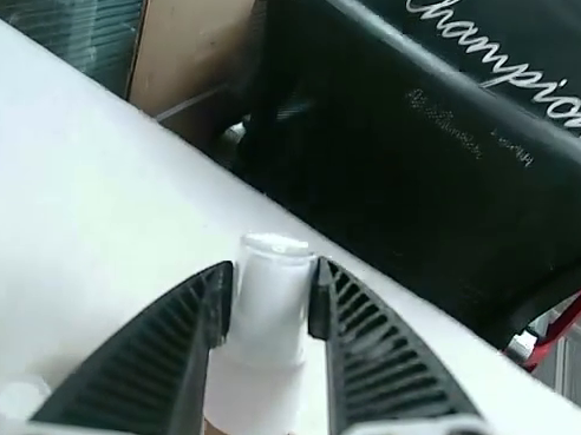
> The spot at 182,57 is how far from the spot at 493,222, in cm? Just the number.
131.1
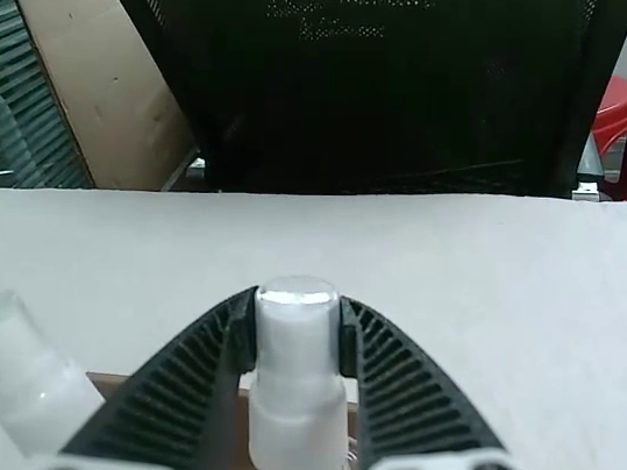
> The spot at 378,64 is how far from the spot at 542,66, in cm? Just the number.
15.7
